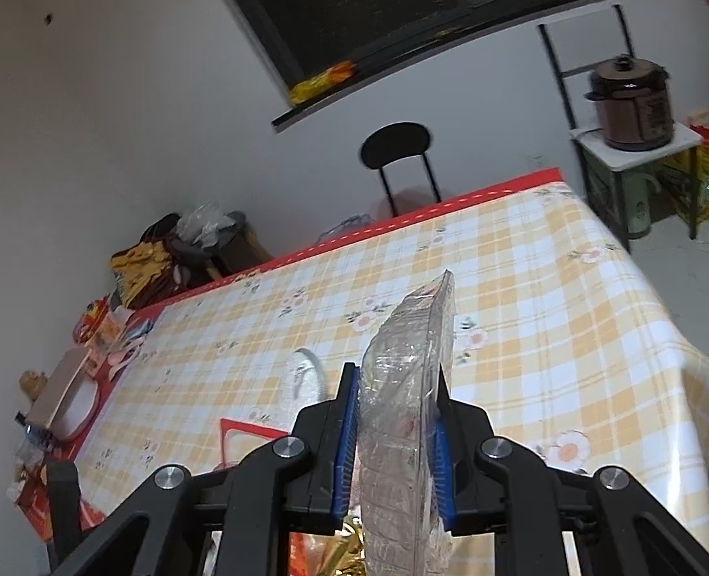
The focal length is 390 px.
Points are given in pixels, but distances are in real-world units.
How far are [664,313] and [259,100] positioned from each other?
1457 millimetres

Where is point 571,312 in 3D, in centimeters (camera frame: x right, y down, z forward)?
(22.2, 2.7, 36.0)

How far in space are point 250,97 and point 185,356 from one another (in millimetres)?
1039

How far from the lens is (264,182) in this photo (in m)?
1.56

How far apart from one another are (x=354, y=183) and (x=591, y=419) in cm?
137.8

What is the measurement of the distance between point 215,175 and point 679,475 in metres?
1.72

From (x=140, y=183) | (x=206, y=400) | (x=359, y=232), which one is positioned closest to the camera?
(x=206, y=400)

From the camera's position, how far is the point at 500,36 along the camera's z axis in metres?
1.09

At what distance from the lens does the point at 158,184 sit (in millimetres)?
1613

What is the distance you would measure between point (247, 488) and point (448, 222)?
23.78 inches

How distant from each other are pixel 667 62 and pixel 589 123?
464 millimetres

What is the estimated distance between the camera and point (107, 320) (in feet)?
3.54

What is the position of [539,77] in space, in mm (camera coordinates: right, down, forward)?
(657, -761, 1156)

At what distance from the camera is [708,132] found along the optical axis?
0.98 meters

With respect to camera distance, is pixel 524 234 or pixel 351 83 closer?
pixel 524 234

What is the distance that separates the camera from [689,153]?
896 millimetres

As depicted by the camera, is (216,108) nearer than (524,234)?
No

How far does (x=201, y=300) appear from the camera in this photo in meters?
0.94

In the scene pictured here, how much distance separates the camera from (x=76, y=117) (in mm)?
1325

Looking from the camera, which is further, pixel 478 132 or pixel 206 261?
pixel 206 261

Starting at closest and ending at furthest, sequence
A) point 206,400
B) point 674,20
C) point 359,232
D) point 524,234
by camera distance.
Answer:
1. point 524,234
2. point 206,400
3. point 359,232
4. point 674,20

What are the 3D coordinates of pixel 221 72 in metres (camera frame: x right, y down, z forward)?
(-0.528, -0.814, 1.287)

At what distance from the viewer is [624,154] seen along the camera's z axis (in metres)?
0.96
